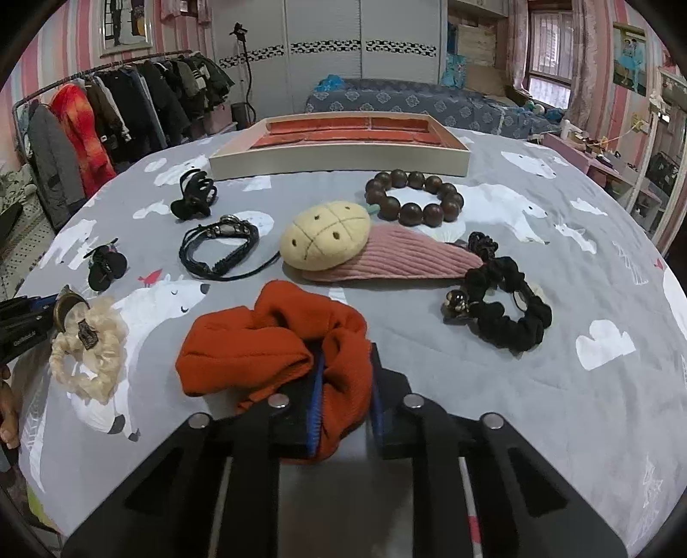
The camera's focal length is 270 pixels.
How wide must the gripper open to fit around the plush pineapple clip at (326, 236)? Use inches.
About 2.4 in across.
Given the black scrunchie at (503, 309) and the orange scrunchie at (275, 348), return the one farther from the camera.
That would be the black scrunchie.
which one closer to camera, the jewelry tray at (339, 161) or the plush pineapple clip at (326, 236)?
Closer: the plush pineapple clip
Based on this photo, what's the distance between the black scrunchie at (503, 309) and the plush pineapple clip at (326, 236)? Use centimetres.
10.8 cm or so.
